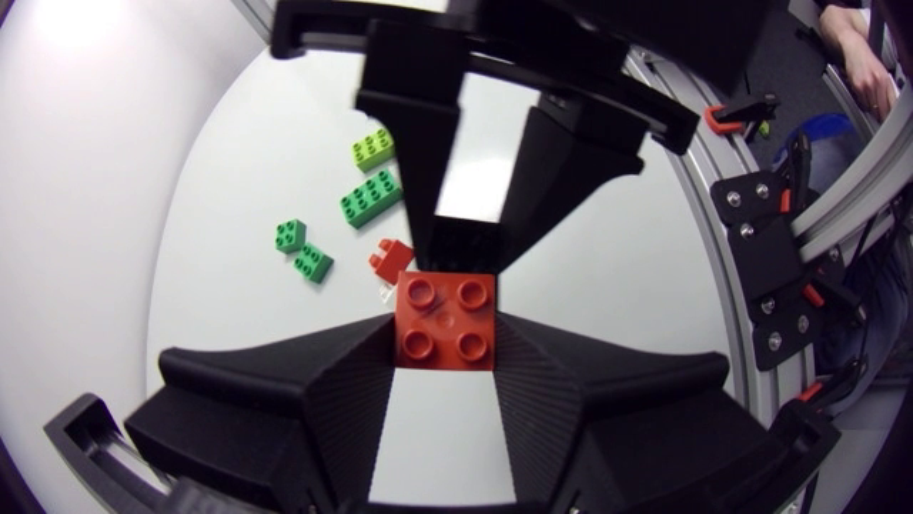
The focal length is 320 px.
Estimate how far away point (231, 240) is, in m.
0.408
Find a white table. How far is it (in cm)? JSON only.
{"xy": [214, 143], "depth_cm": 55.7}
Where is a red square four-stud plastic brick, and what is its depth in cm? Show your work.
Location: (444, 314)
Endpoints: (442, 368), (448, 273)
Size in pixels = √((448 − 442)² + (368 − 273)²) = 95 px
Physical size ≈ 3.1 cm
Distance from the camera = focal length × physical size / size in pixels = 320 × 3.1 / 95 = 10.4 cm
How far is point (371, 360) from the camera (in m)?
0.077
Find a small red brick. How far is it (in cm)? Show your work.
Location: (388, 257)
Endpoints: (378, 276), (402, 242)
Size in pixels = √((402 − 378)² + (276 − 242)²) = 42 px
Physical size ≈ 3.2 cm
Distance from the camera = focal length × physical size / size in pixels = 320 × 3.2 / 42 = 24.4 cm
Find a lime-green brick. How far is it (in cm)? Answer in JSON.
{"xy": [374, 147], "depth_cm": 34.5}
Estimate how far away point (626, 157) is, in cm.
9.2
